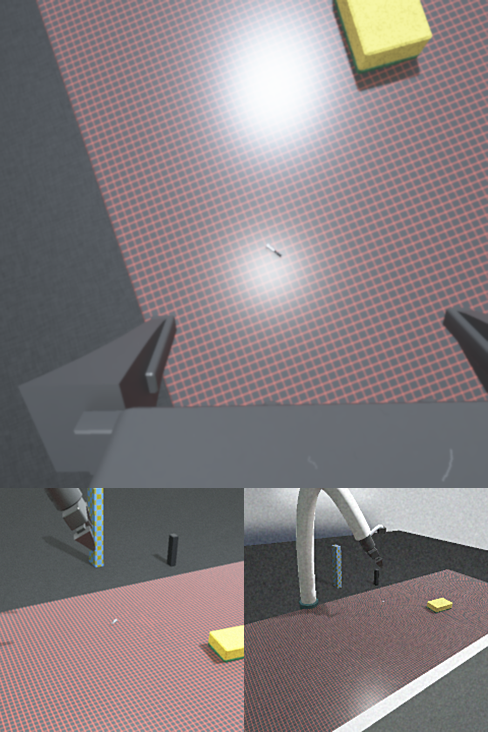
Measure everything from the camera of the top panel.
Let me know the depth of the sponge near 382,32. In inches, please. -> 12.3 in
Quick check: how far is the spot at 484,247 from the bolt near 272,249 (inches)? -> 8.2 in
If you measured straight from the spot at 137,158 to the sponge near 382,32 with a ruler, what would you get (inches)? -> 11.0 in
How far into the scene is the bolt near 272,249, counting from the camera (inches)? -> 12.7 in
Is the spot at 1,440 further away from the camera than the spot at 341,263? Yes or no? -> Yes
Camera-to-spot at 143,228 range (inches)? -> 13.4 in
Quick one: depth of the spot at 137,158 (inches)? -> 13.8 in
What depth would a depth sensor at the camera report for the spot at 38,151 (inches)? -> 41.9 in
